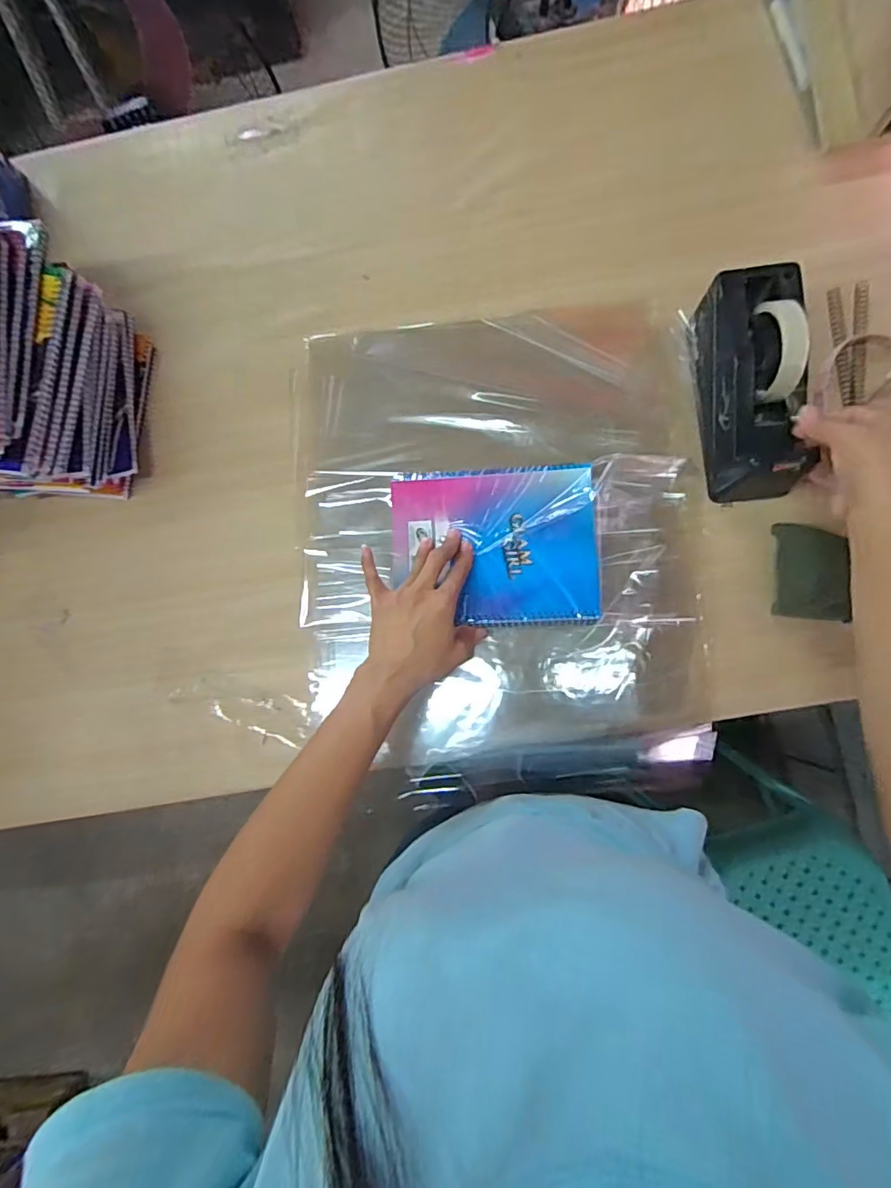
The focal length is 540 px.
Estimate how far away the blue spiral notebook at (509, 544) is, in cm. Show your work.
Opposite edges: (392, 546), (599, 546)
Actual size ≈ 20.5 cm
Size in the image = 599 − 392 = 207 px
Depth = focal length × actual size / size in the image = 540 × 20.5 / 207 = 53.5 cm
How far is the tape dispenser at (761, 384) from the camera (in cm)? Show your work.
Opposite edges: (741, 269), (767, 499)
Actual size ≈ 22.5 cm
Size in the image = √((767 − 741)² + (499 − 269)²) = 231 px
Depth = focal length × actual size / size in the image = 540 × 22.5 / 231 = 52.6 cm
